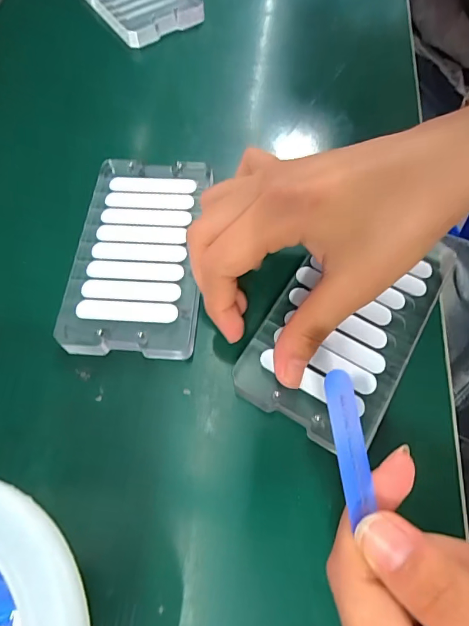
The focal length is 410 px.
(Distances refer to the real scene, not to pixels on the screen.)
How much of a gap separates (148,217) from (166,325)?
2.74 inches

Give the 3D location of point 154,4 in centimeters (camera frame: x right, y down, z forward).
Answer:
(-6.4, -24.9, 32.9)

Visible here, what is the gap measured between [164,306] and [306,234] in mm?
85

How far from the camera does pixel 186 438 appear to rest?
0.190 metres

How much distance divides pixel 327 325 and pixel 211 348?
62 mm

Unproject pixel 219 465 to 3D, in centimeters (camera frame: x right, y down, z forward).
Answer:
(-0.7, 6.9, 18.6)

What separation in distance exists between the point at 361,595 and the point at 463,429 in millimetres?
276

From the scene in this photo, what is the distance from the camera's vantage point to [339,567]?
11.9cm

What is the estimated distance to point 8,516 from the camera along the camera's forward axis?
10.4 cm

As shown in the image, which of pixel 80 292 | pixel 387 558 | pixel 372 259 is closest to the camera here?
pixel 387 558

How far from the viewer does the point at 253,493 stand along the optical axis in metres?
0.181

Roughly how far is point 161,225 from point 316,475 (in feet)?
0.503

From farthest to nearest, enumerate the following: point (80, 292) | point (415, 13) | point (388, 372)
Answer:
point (415, 13), point (80, 292), point (388, 372)

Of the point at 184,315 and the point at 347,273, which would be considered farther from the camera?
the point at 184,315

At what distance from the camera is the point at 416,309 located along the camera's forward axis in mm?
205

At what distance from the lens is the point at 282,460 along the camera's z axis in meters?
0.187

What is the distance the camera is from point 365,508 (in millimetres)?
122

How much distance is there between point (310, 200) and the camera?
0.153 metres

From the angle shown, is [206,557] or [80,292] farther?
[80,292]

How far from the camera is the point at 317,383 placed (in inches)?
7.44

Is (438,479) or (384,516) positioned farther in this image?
(438,479)

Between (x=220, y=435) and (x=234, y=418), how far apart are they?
1.0 cm

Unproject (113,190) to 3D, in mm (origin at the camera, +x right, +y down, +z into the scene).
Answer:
(-72, -73, 243)
